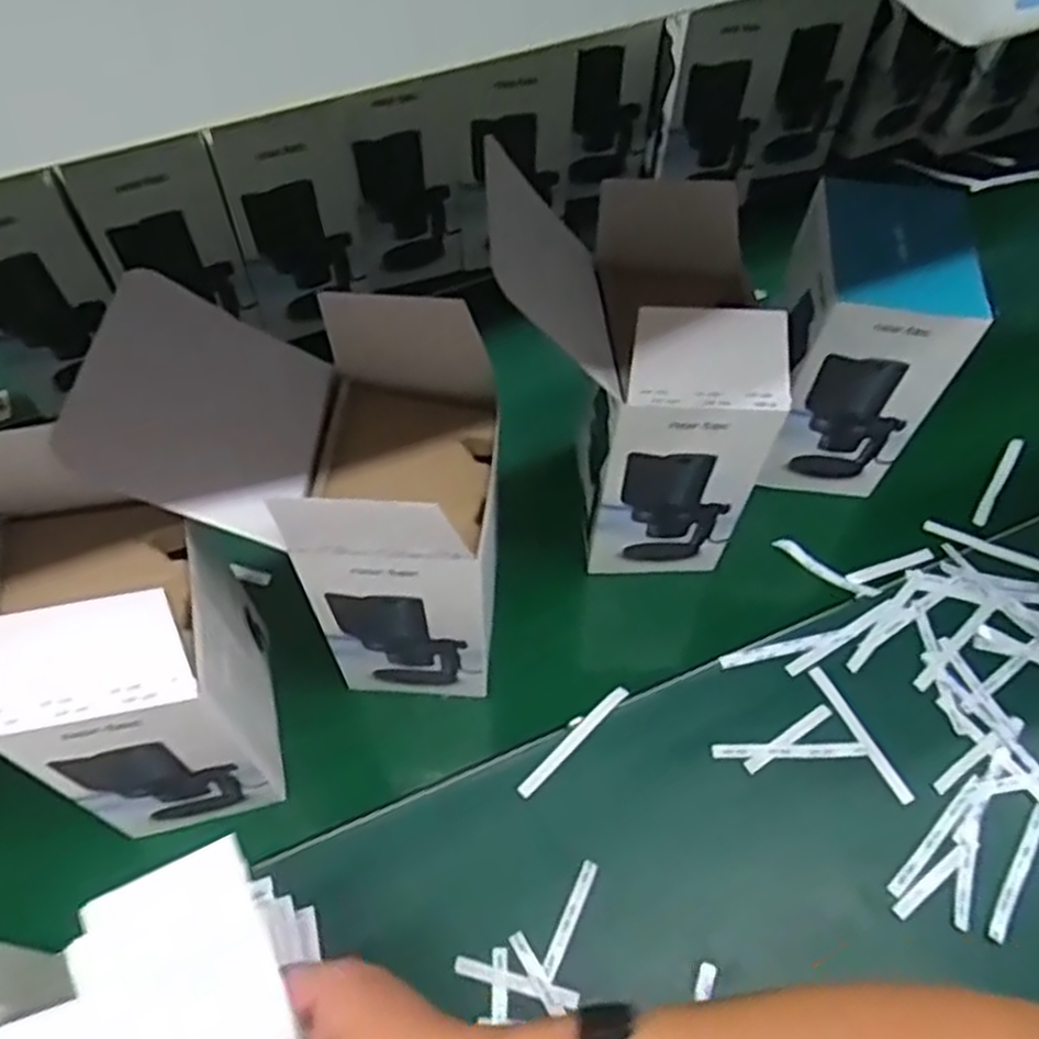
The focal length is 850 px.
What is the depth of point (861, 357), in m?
0.676
